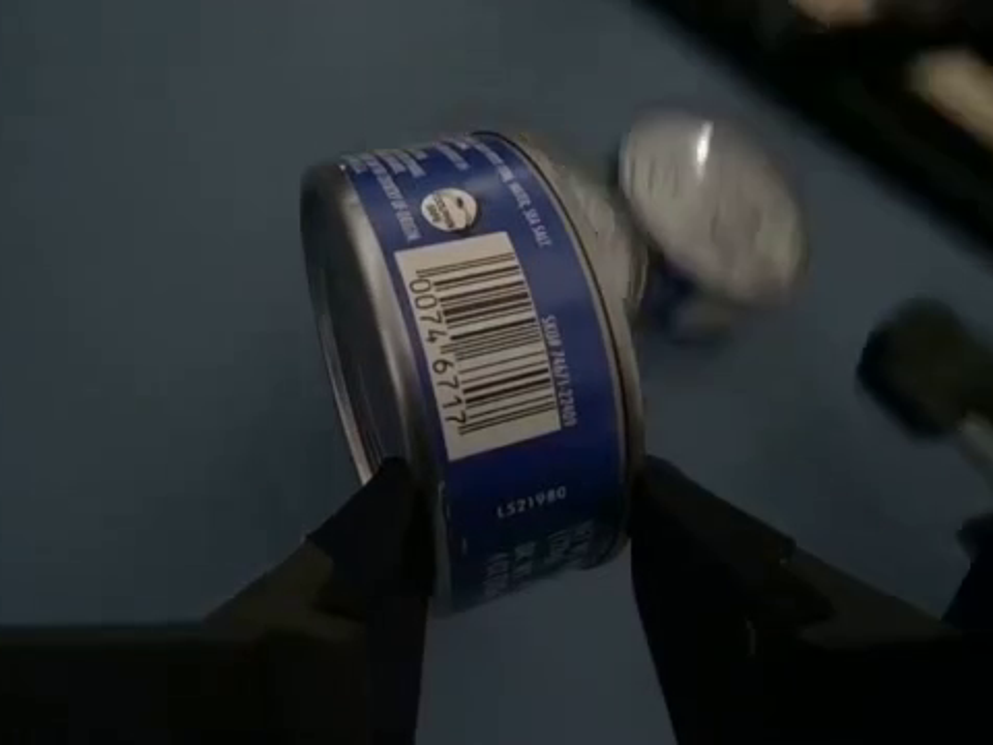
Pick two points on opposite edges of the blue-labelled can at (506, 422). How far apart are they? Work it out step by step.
Actual size ~ 6.9 cm
Endpoints: (436, 142), (545, 576)
Size in the image = sqrt((545 - 436)**2 + (576 - 142)**2) = 447 px
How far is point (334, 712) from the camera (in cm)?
5.3
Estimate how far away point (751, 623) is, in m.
0.065
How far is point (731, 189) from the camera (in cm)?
25.8
